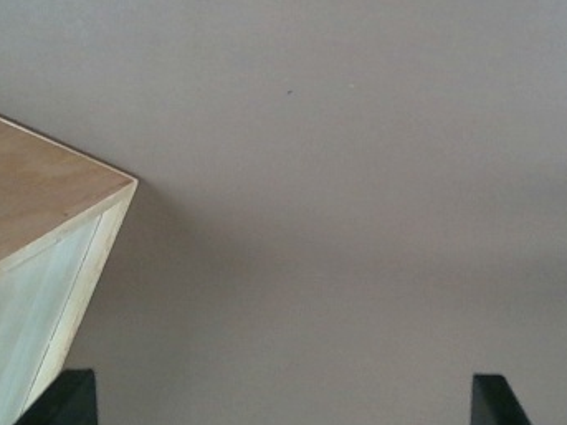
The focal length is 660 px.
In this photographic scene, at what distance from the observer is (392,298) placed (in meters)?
0.613

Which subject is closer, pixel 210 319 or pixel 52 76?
pixel 52 76

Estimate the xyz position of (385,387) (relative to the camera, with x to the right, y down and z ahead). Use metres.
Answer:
(0.099, 0.167, 0.641)

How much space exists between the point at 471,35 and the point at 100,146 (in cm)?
34.2

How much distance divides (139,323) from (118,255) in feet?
0.220

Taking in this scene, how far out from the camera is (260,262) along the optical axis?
61.4 cm

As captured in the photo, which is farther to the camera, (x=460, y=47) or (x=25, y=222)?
(x=460, y=47)

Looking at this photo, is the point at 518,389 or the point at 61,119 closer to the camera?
the point at 61,119

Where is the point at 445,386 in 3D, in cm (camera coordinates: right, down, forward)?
(15.6, 16.6, 63.9)

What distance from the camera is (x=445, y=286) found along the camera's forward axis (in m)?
0.605

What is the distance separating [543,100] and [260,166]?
0.836ft

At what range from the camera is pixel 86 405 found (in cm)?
13.8

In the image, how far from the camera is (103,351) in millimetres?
662

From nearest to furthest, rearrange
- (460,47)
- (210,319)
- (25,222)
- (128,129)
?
(25,222) < (460,47) < (128,129) < (210,319)

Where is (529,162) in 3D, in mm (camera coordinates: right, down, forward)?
(218, -43, 565)

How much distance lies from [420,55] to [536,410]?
371 mm

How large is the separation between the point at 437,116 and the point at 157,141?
24.7cm

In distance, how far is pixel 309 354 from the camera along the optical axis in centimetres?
63.7

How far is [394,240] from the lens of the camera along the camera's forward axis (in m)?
0.596

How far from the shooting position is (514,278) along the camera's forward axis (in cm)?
59.6

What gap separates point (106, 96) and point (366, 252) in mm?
269

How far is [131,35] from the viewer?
0.565m

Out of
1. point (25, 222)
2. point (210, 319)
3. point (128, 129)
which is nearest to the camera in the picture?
point (25, 222)
